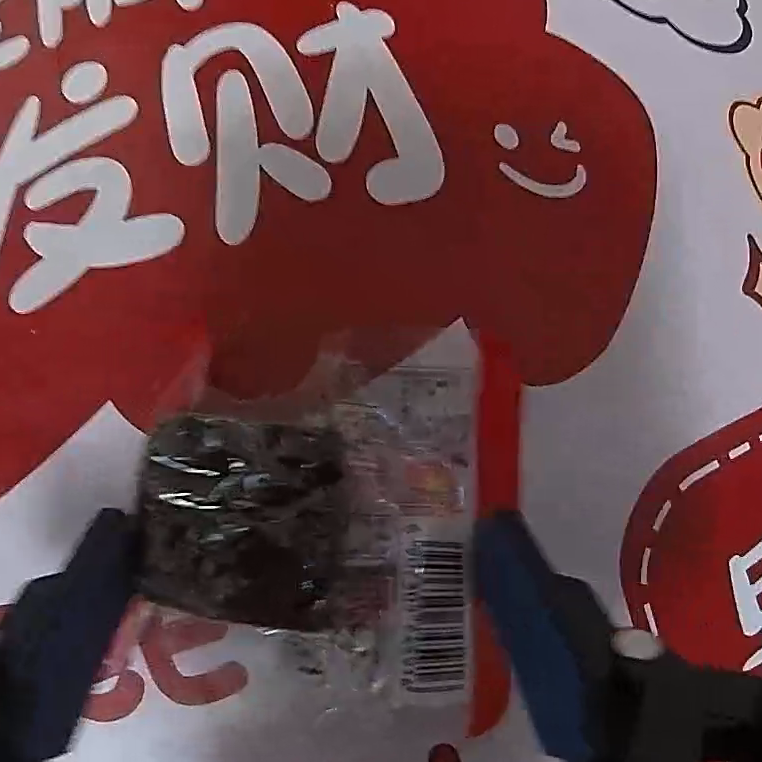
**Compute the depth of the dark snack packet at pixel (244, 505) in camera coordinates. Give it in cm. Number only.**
11.2

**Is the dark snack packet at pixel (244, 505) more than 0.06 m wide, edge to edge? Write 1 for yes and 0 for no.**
0

